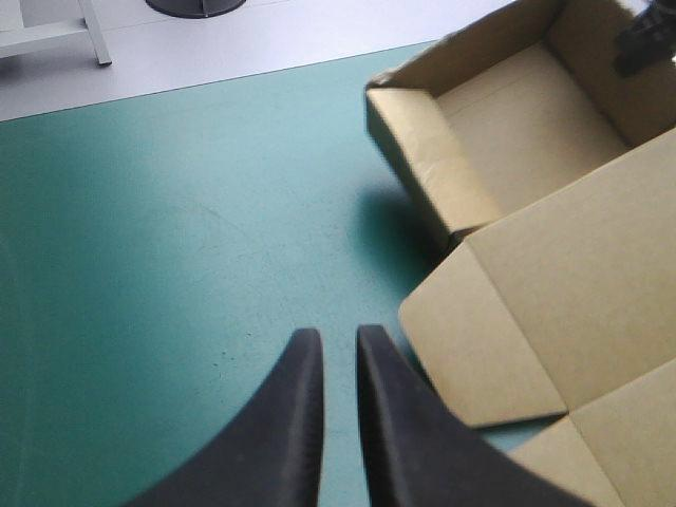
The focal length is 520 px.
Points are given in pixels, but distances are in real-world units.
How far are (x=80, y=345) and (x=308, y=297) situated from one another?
0.723 ft

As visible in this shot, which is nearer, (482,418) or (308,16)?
(482,418)

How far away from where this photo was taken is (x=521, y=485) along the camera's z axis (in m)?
0.06

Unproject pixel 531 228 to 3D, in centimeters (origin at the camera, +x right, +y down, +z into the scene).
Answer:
(16.8, 0.1, 44.6)

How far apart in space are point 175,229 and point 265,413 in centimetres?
53.3

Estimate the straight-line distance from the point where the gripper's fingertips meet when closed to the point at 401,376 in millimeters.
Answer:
31

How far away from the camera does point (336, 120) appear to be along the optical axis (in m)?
0.72

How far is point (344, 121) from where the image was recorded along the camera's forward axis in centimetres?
71.8

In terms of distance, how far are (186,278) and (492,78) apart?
1.338 feet

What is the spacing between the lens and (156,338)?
19.87 inches

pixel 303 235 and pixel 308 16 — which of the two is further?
pixel 308 16

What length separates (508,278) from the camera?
44.2cm

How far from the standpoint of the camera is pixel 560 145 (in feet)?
1.89

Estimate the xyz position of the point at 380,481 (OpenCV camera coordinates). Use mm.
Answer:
(7, 39, 81)

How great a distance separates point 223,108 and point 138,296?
305 millimetres

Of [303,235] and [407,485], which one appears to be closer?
[407,485]

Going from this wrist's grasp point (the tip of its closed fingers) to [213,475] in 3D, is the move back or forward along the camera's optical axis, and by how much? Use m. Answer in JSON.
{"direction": "back", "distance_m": 0.055}

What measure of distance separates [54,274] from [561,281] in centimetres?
48.8

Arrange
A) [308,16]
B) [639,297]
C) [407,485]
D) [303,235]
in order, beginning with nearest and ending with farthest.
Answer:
[407,485] → [639,297] → [303,235] → [308,16]

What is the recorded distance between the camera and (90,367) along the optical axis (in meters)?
0.48

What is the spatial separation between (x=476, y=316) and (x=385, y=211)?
204mm

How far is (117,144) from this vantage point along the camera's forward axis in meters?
0.67

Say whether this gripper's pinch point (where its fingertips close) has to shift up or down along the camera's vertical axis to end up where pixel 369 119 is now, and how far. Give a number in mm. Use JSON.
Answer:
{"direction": "up", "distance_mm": 148}

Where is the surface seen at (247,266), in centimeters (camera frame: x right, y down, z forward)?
(-9.3, 4.2, 56.1)

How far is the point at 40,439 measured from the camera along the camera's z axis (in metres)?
0.44

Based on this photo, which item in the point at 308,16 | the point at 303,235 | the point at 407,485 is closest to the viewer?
the point at 407,485

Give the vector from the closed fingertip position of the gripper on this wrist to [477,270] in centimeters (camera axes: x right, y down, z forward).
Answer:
(12.2, 0.6, 33.0)
